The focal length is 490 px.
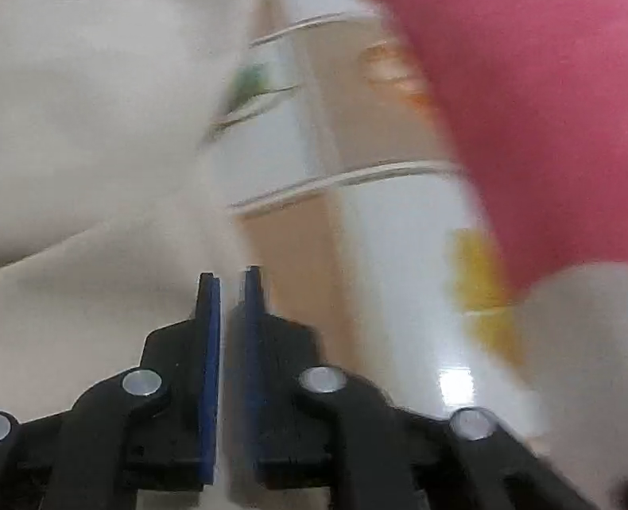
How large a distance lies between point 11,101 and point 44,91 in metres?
0.018

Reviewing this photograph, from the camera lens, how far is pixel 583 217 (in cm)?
13.9

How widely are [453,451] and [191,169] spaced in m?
0.122

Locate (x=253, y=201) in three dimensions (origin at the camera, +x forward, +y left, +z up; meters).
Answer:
(0.166, 0.020, 0.018)

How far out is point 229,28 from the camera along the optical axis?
21.0 centimetres

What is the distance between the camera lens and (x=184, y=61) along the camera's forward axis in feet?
0.645

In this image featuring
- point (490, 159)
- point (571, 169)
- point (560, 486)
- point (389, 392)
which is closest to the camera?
point (560, 486)

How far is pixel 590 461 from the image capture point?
11.6 cm

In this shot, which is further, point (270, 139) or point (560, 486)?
point (270, 139)

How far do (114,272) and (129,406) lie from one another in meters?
0.074

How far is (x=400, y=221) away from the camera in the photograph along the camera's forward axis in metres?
0.153

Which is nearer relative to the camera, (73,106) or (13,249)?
(13,249)

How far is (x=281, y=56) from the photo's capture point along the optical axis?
0.207 m

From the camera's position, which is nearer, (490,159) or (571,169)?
(571,169)

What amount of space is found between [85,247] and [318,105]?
10.3 cm

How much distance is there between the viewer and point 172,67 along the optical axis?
0.194 meters

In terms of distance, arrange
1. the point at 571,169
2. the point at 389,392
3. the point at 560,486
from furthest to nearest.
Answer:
the point at 571,169, the point at 389,392, the point at 560,486

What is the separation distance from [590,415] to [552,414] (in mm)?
12

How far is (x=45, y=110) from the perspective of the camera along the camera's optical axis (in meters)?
0.180

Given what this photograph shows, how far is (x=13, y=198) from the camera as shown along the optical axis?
14.9 centimetres

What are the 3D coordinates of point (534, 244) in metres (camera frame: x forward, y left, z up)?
(0.150, -0.072, 0.001)

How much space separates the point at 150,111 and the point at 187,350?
0.113 m

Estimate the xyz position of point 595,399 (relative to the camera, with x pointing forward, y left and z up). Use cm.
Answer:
(12.1, -8.2, -4.4)
